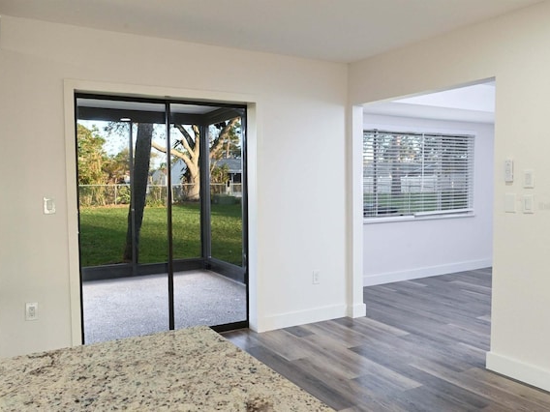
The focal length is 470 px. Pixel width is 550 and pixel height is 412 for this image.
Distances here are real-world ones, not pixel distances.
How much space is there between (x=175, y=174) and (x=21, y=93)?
4.40 ft

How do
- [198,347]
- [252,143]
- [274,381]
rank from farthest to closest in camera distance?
[252,143] → [198,347] → [274,381]

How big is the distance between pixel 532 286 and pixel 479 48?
1.75 meters

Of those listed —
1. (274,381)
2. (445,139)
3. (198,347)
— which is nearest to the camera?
(274,381)

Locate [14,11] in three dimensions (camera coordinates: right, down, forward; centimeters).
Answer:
(-174, -130, 312)

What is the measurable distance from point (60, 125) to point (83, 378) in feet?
8.89

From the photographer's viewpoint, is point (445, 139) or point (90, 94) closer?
point (90, 94)

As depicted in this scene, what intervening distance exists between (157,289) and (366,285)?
3063mm

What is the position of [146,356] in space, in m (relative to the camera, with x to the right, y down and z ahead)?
(-0.36, 0.42, 1.31)

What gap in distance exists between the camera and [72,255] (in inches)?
138

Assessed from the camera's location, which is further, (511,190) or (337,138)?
(337,138)

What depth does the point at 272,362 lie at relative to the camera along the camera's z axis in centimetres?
363

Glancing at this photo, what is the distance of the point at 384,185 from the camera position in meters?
6.44

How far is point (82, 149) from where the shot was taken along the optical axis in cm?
372

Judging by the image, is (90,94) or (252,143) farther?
(252,143)

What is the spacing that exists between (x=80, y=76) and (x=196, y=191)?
4.40 feet

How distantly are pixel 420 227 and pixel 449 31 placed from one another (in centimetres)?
352

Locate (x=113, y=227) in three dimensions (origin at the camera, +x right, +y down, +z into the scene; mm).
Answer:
(-1343, 181, 3901)

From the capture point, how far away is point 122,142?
3.88 metres

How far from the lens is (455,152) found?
23.4 ft

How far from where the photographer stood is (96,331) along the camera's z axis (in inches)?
155

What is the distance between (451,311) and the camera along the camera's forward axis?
5.02 metres

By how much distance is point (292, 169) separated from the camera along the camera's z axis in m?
4.49
